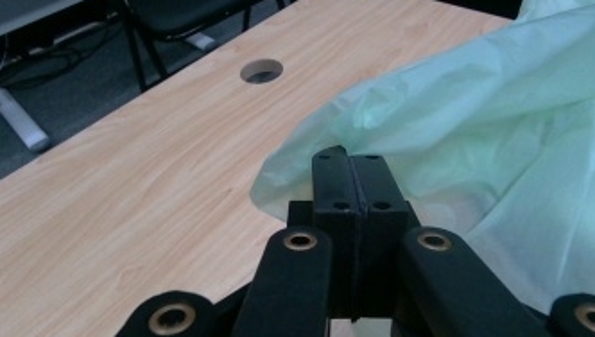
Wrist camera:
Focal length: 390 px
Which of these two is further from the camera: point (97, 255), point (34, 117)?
point (34, 117)
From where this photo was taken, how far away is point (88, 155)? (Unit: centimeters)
38.6 centimeters
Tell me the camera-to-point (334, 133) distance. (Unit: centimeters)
12.4 centimeters
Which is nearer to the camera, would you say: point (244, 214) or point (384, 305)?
point (384, 305)
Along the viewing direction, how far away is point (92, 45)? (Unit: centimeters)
187.8 centimeters
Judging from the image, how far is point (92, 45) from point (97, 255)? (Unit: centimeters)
189.4 centimeters
